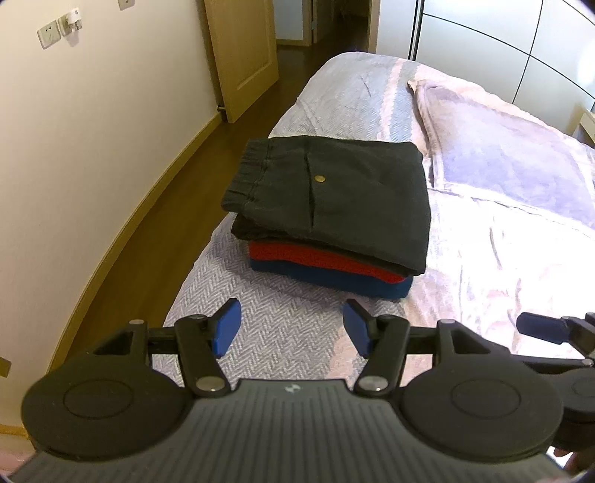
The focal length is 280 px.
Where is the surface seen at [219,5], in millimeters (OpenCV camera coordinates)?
(-361, -1150, 976)

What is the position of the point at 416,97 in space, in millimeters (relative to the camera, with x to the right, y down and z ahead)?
(371, -423, 699)

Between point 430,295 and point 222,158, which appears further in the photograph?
point 222,158

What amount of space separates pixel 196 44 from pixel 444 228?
4.478 feet

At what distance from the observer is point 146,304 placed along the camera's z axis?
1028 millimetres

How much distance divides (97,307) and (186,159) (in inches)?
36.27

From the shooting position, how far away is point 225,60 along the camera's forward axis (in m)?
1.278

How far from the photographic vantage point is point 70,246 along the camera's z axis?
33.71 inches

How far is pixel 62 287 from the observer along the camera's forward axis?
2.772 feet

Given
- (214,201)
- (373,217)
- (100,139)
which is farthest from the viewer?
(214,201)

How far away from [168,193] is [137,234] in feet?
0.890

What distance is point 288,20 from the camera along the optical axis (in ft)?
6.787

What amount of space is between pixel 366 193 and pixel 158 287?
100.9 cm

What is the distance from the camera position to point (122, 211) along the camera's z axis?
1.114 metres

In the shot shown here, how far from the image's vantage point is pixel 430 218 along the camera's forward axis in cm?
35.0

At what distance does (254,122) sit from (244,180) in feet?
4.700

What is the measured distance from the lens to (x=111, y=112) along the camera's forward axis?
836 millimetres

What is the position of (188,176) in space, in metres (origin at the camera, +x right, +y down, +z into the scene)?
(-0.558, -0.332, 1.405)

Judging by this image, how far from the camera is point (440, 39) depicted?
1.249 metres

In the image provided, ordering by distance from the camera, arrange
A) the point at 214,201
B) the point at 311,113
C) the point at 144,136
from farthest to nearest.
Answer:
the point at 214,201 > the point at 144,136 > the point at 311,113

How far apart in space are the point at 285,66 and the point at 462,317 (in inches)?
95.01

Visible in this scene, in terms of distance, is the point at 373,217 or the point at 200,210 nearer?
the point at 373,217

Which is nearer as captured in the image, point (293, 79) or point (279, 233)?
point (279, 233)
